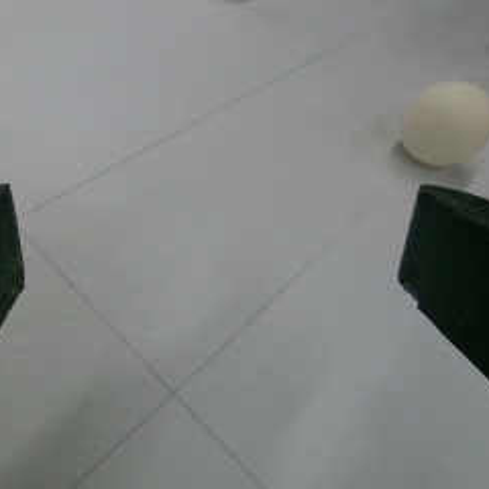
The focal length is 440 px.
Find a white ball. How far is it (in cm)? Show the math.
Location: (449, 121)
Edges: (448, 82), (448, 164)
Size in the image = 164 - 82 = 82 px
Physical size ≈ 3.8 cm
Distance from the camera = focal length · physical size / size in the image = 440 · 3.8 / 82 = 20.4 cm
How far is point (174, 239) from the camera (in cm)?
17.6
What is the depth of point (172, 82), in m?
0.245
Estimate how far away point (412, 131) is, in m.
0.213
